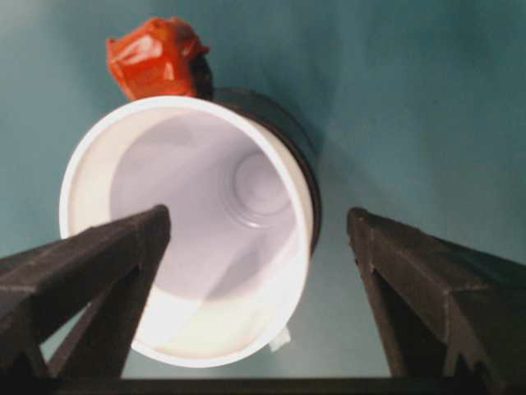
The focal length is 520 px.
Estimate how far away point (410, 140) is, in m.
0.212
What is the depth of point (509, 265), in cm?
7.7
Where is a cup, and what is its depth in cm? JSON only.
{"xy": [190, 231], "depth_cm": 19.0}
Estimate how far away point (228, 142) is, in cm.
18.7
